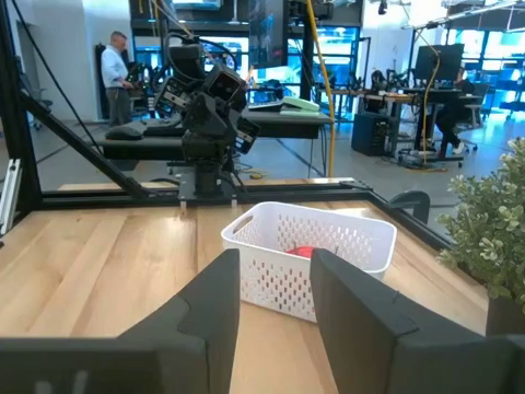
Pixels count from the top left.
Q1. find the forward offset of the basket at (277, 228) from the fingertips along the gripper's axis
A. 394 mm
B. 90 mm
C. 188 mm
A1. A

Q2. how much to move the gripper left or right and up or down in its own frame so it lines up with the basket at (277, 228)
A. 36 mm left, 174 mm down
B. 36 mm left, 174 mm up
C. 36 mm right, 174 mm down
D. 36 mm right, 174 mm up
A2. C

